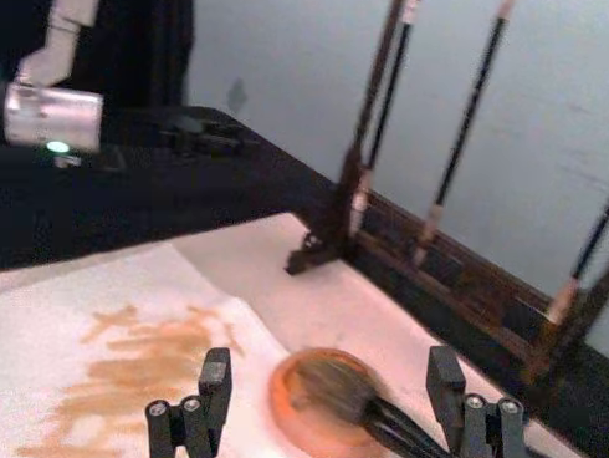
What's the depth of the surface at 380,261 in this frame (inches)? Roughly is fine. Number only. 23
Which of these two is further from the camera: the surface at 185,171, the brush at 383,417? surface at 185,171
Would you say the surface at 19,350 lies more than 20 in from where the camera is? no
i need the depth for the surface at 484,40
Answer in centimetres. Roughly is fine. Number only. 54
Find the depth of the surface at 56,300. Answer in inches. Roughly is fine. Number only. 17
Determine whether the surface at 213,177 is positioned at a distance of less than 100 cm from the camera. yes
